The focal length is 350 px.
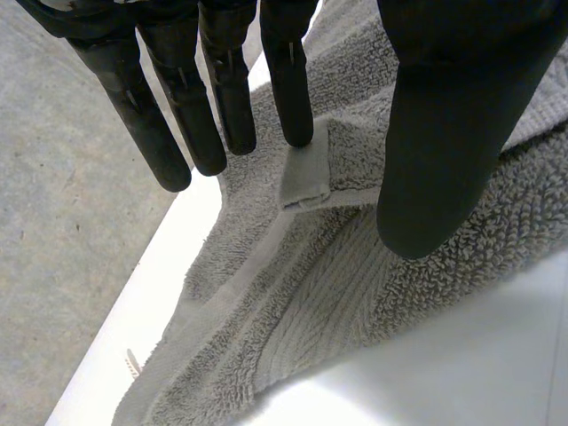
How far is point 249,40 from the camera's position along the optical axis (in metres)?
0.684

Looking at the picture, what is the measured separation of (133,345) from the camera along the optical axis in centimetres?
39.8

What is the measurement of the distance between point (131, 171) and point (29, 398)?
0.339 meters

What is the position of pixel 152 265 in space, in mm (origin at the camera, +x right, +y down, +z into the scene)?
(-188, 71, 491)

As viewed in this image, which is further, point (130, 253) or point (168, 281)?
point (130, 253)

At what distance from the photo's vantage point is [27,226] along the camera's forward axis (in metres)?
0.469

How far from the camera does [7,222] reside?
457 millimetres

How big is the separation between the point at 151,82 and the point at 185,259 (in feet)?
1.075

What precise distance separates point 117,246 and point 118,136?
171 millimetres

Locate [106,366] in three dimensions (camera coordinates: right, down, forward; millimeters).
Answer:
(-216, 184, 420)

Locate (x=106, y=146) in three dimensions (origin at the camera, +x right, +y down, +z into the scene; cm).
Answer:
(-27.2, -10.6, 53.0)

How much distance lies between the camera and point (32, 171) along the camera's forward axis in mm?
475

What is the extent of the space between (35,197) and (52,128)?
0.102m

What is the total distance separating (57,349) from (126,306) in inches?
4.48

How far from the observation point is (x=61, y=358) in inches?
18.96

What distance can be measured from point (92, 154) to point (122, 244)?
0.142m

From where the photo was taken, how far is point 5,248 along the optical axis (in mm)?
454

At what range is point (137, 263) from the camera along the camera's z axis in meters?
0.543

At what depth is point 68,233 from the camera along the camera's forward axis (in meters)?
0.495
